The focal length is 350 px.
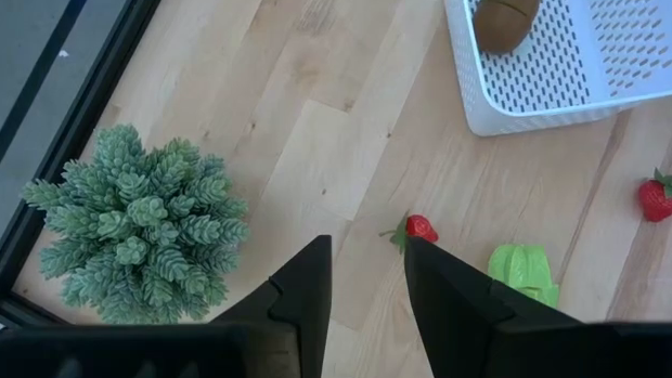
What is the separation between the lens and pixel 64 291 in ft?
0.743

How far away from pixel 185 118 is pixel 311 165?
14.5 centimetres

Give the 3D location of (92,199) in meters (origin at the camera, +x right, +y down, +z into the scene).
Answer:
(-0.159, 0.007, 0.228)

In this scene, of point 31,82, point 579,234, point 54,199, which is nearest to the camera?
point 54,199

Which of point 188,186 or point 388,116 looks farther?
point 388,116

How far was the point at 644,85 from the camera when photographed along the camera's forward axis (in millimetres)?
275

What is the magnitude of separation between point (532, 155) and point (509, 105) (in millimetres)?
52

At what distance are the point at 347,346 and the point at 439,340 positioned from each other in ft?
0.865

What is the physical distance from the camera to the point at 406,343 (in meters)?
0.313

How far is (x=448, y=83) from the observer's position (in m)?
0.343

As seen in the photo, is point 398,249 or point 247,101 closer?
point 398,249

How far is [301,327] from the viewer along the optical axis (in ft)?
0.204

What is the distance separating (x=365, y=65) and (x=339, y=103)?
4.7 centimetres

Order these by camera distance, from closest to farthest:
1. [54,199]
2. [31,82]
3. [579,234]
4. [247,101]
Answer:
[54,199]
[579,234]
[247,101]
[31,82]

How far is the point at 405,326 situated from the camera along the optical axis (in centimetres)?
31.5

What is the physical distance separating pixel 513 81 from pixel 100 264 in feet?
1.210

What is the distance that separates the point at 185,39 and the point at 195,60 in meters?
0.028

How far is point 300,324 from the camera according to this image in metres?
0.061

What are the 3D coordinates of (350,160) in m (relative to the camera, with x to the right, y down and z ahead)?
(0.014, -0.027, 0.343)

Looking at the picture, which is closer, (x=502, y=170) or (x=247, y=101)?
(x=502, y=170)

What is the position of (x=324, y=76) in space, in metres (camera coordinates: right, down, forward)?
(-0.012, -0.115, 0.359)

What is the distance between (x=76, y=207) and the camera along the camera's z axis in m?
0.226

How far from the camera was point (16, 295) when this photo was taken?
1.187 feet
